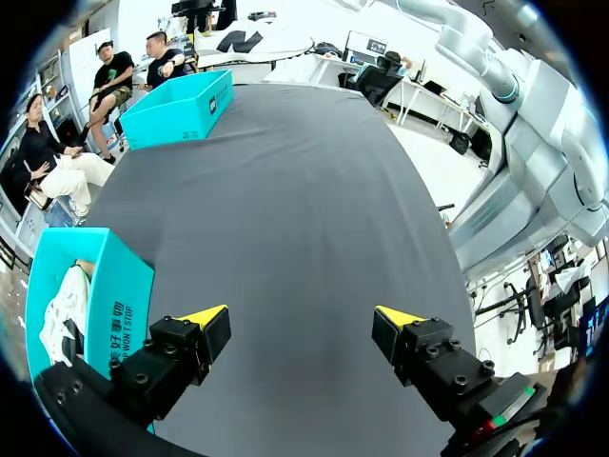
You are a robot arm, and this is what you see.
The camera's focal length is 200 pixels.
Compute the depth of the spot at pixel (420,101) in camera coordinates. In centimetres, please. 271.2 centimetres
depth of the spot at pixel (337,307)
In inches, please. 12.0 inches
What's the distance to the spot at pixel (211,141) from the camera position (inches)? 19.2 inches
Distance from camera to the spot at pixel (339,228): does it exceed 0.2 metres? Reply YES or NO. YES
